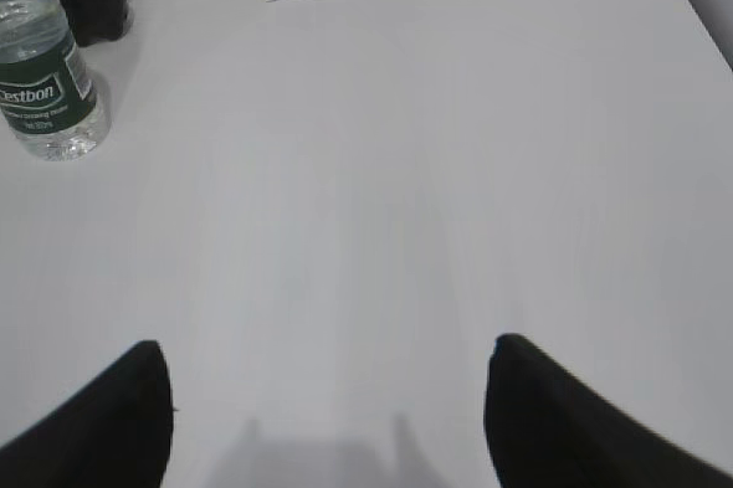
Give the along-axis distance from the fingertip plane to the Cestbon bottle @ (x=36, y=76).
Looks like 24.8 centimetres.

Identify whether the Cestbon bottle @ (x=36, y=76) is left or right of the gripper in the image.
Left, as far as I can tell.

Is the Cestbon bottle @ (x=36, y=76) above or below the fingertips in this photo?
The Cestbon bottle @ (x=36, y=76) appears above the fingertips in the photo.

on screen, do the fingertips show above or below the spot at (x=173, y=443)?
In the camera image, the fingertips are above the spot at (x=173, y=443).

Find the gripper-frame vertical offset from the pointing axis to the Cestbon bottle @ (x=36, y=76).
The gripper should go 2.5 centimetres up.

